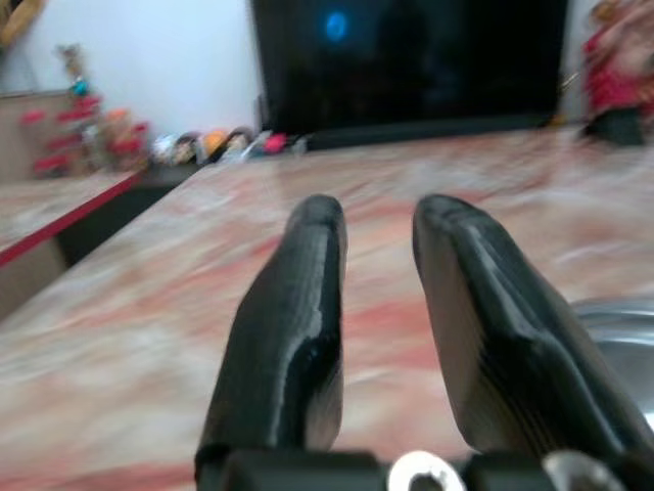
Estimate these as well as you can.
Query: Between the spot at (33,343) and the spot at (467,419), how far is it? Measure in cm. Tell me briefly.
Result: Straight line: 36.2 cm.
Query: Estimate how far from the lens the spot at (186,216) is. Measure in cm. Tell me briefly.
Result: It's about 57.9 cm away.
Query: So how far is the spot at (461,151) from the spot at (95,301)? Measure in cm. Tell me briefly.
Result: About 59.5 cm apart.
Query: Work out how far the spot at (80,329) is from the camera's viewpoint. Measure in cm. Tell me briefly.
Result: 33.6 cm.
Query: camera to the spot at (33,343) distance pls
Measure in cm. Tell me briefly.
Result: It's about 32.7 cm away.
Query: distance camera the spot at (224,281)
Measure in cm. Tell me briefly.
Result: The spot at (224,281) sits about 37.7 cm away.
Query: Depth estimate for the spot at (95,301), please. Measure in cm. Tell me briefly.
Result: It's 37.9 cm away.
